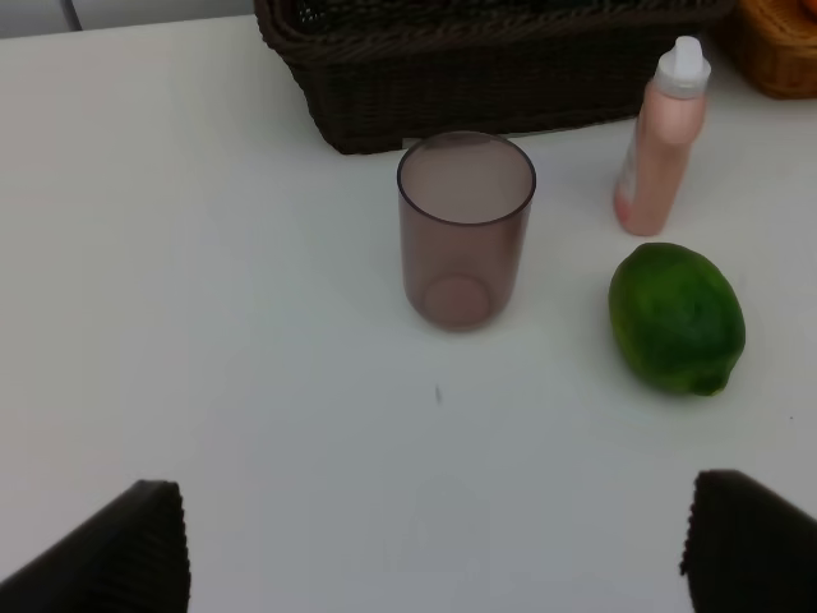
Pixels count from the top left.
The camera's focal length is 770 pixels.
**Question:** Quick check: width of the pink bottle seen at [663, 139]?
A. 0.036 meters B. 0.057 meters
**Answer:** A

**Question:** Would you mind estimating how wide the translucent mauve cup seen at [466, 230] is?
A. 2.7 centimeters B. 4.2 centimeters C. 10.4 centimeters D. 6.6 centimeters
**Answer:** D

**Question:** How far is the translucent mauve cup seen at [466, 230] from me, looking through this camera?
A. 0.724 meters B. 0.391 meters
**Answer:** B

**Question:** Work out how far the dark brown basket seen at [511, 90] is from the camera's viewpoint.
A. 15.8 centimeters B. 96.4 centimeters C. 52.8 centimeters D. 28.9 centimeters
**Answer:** C

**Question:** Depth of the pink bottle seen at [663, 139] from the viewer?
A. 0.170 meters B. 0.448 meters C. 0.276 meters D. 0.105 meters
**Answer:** B

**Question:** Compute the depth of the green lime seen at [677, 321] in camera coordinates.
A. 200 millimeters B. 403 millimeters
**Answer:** B

